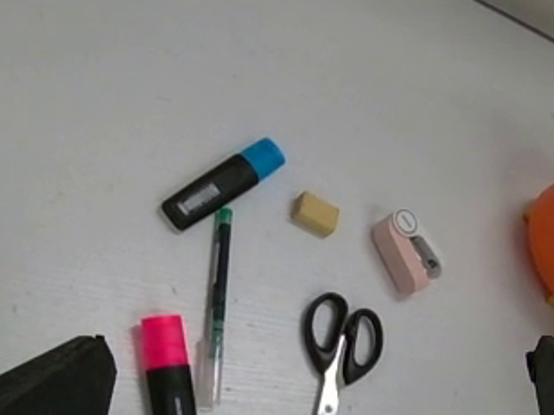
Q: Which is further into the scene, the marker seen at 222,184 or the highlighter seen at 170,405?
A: It would be the marker.
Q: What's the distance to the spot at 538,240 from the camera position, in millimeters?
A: Around 628 mm.
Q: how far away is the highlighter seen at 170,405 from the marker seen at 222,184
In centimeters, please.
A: I'd say 16.0 cm.
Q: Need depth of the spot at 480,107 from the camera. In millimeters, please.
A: 717 mm.
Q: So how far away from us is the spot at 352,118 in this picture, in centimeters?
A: The spot at 352,118 sits about 61.9 cm away.
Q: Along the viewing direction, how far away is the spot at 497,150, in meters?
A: Close to 0.700 m.
